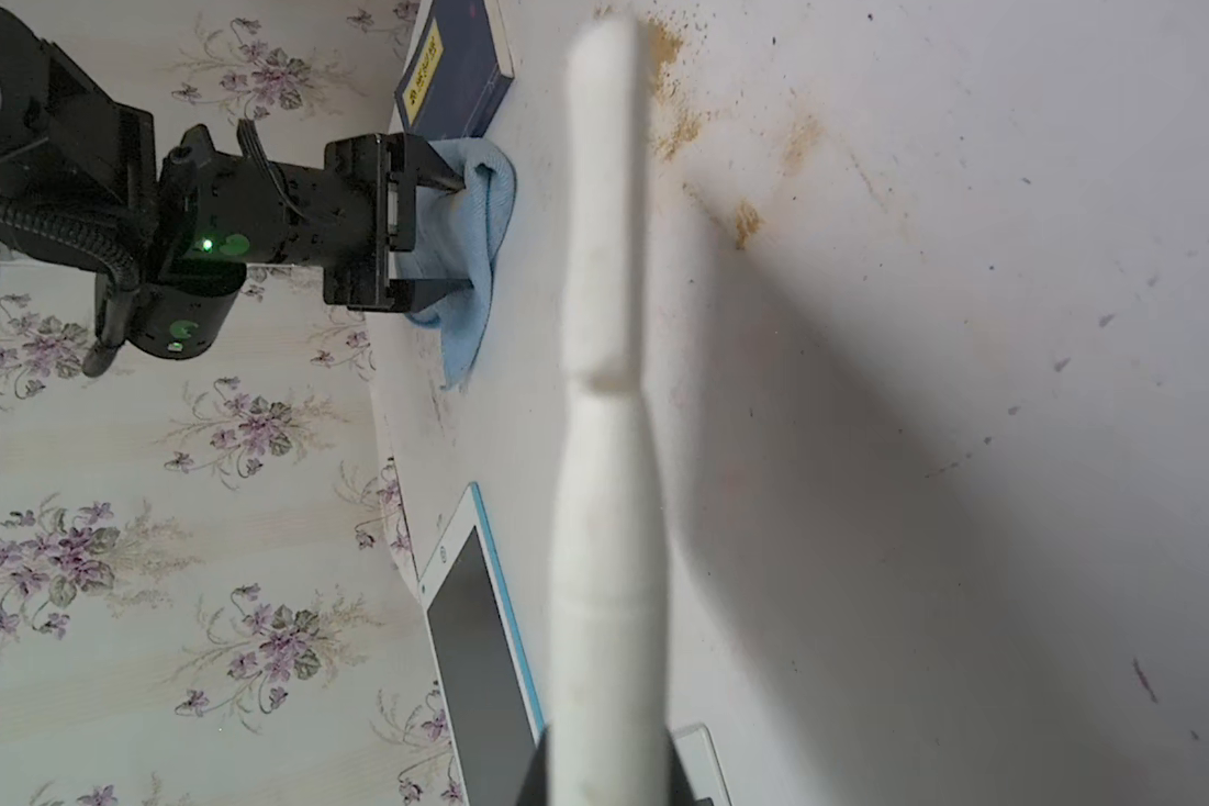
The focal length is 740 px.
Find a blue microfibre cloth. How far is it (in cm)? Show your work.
Location: (463, 220)
Endpoints: (411, 251), (494, 269)
Span in the image = sqrt((494 - 411)^2 + (269 - 251)^2) = 85 px
Actual span ≈ 5.6 cm
Depth = focal length * actual span / span in the image = 740 * 5.6 / 85 = 48.8 cm
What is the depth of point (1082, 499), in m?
0.201
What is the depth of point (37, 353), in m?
0.751
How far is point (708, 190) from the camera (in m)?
0.329
